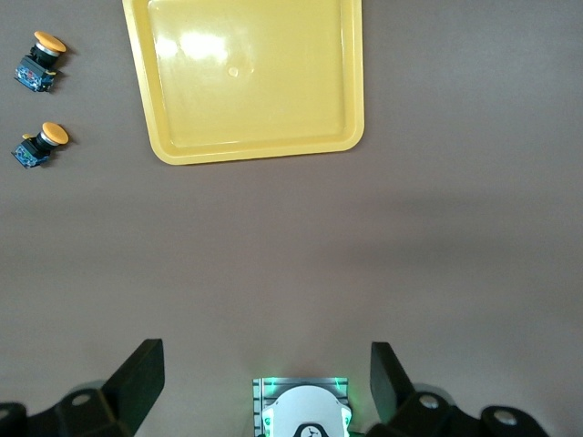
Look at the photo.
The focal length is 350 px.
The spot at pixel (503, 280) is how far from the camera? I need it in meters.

The spot at pixel (503, 280) sits 0.651 meters from the camera.

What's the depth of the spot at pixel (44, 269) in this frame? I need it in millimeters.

The camera is separated from the spot at pixel (44, 269) by 636 millimeters.

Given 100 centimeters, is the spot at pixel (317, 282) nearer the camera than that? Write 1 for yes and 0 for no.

1

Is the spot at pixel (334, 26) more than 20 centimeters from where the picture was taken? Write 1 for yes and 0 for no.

1

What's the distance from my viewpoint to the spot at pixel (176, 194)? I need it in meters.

The range from the camera to the spot at pixel (176, 194) is 0.601 meters.

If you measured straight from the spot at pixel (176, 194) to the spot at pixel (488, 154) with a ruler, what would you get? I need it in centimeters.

The distance from the spot at pixel (176, 194) to the spot at pixel (488, 154) is 53.1 centimeters.

